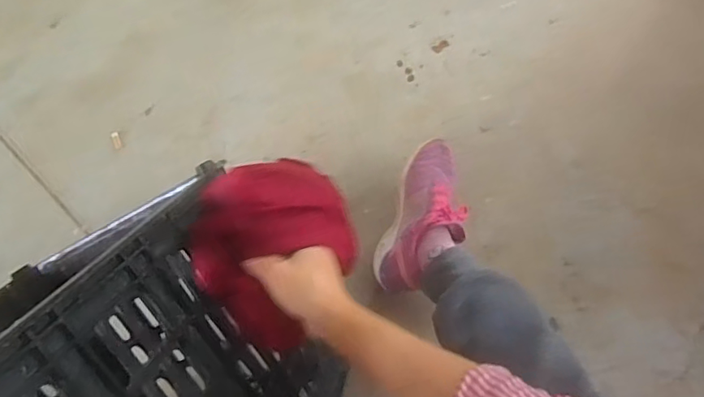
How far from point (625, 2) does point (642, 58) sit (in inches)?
4.78

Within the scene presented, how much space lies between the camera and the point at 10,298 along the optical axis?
0.691 metres

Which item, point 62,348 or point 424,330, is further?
point 424,330

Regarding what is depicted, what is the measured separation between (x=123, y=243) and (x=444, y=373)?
0.877 ft

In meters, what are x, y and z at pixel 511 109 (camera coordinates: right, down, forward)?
(0.283, -0.158, 0.981)

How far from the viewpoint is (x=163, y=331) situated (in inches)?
17.49

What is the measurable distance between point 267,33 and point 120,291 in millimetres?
781

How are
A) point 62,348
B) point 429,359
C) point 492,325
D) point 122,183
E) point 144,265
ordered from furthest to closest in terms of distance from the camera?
point 122,183 → point 492,325 → point 144,265 → point 429,359 → point 62,348

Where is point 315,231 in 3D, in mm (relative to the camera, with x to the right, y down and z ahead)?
(-33, 31, 511)

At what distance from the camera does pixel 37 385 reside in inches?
13.39

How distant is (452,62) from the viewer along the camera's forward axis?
3.378 feet

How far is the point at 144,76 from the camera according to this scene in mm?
1072

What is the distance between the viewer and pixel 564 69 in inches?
39.73

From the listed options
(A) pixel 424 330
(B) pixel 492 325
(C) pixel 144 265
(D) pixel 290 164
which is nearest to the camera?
(C) pixel 144 265

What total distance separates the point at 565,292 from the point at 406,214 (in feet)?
0.885

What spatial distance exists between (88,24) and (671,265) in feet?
3.775

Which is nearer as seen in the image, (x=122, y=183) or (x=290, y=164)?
(x=290, y=164)

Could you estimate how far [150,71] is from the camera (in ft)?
3.528

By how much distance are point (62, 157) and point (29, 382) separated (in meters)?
0.765

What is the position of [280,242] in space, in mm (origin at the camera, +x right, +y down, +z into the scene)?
(-63, 39, 491)

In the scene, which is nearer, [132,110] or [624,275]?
[624,275]

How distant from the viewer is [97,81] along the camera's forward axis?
1.074 m

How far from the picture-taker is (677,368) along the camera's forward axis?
2.529 ft
